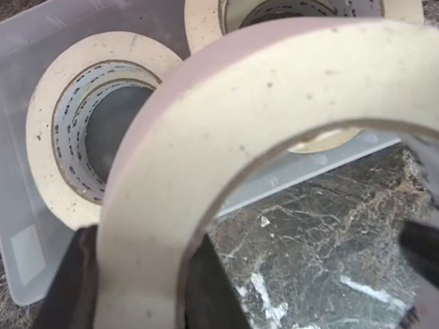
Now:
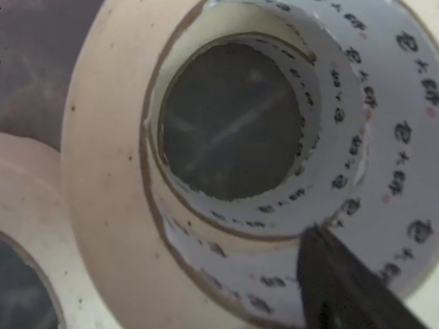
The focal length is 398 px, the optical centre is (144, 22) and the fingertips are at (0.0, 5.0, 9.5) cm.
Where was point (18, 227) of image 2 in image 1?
[157, 68]
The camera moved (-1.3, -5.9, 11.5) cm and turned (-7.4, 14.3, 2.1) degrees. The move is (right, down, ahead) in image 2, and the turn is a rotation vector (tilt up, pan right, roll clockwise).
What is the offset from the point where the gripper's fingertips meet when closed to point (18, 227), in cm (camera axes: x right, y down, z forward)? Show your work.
In image 1: (157, 68)
Lens distortion: small
Corrected for the turn = (157, 68) rotated by (7.4, -14.3, -2.1) degrees = (57, 18)
Parallax in y = 18 − 227 = -209 px
Pixels from centre = 18 − 22 = -4 px
Depth = (focal length × move down − pixels from centre × move ahead) / parallax = (398 × (-5.9) − (-4) × 11.5) / (-209) = (-2348.2 − (-46)) / (-209) = -2302.2 / (-209) = 11.0 cm
Right of the camera ≈ -3.5 cm
Down from the camera ≈ 5.3 cm
From the fingertips = (right, down, depth) − fingertips = (-3.5, 5.3, 11.0) − (0.0, 5.0, 9.5) = (-3.5, 0.3, 1.5) cm
Would closing now pinch that exact spot? maybe
